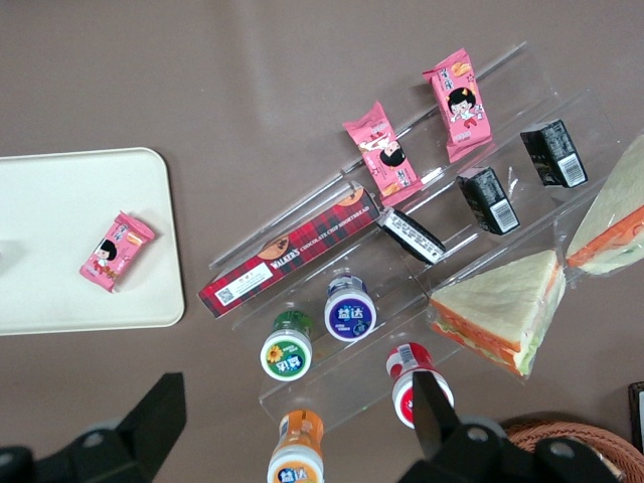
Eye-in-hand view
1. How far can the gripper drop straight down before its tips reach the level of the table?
approximately 41.5 centimeters
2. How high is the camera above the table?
approximately 55.9 centimeters
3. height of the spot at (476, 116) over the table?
approximately 6.6 centimeters
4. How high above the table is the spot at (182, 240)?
approximately 0.0 centimeters
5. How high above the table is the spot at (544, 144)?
approximately 13.9 centimeters
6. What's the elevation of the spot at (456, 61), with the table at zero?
approximately 6.2 centimeters
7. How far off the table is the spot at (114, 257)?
approximately 3.8 centimeters
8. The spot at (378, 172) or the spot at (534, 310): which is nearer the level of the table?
the spot at (378, 172)
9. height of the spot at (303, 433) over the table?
approximately 18.9 centimeters
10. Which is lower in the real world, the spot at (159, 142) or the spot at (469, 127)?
the spot at (159, 142)
